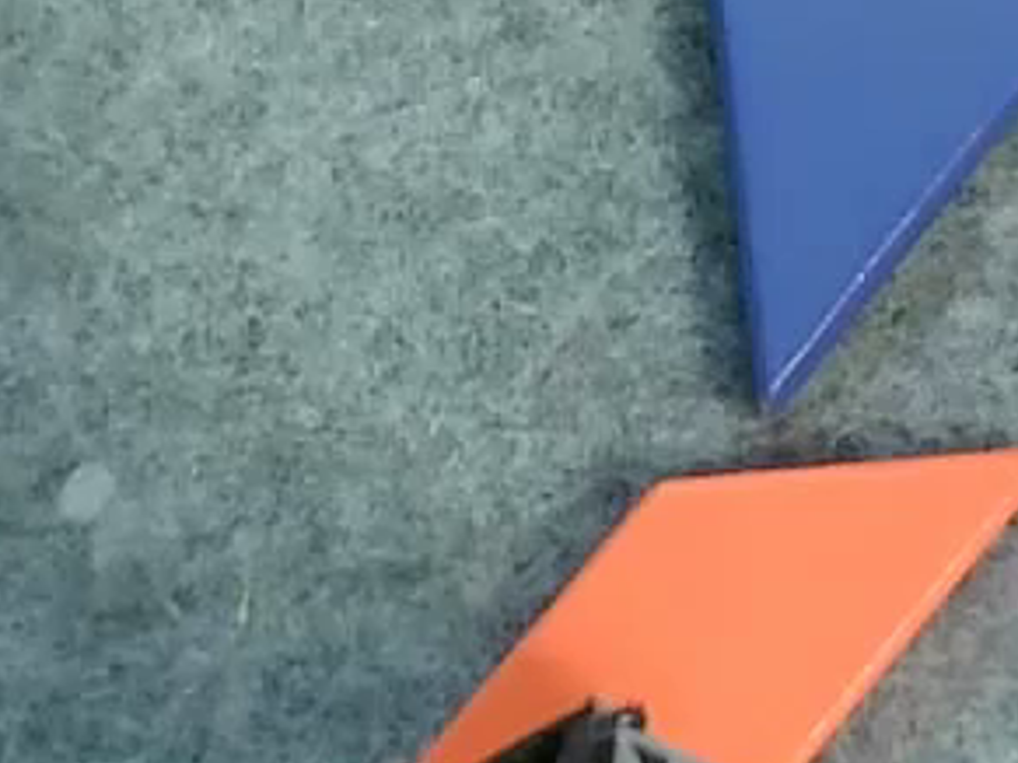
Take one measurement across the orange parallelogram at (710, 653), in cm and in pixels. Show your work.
Physical size ≈ 2.5 cm
Edge pixels: (594, 555), (820, 747)
Apparent size = √((820 - 594)² + (747 - 555)²) = 297 px
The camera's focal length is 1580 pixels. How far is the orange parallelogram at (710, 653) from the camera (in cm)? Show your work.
Distance = focal length · physical size / apparent size = 1580 · 2.5 / 297 = 13.3 cm
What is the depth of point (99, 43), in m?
0.156
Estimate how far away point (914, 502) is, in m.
0.132
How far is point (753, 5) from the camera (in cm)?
14.1
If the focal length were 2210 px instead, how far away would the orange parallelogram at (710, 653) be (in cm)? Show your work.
Distance = focal length · physical size / apparent size = 2210 · 2.5 / 297 = 18.6 cm
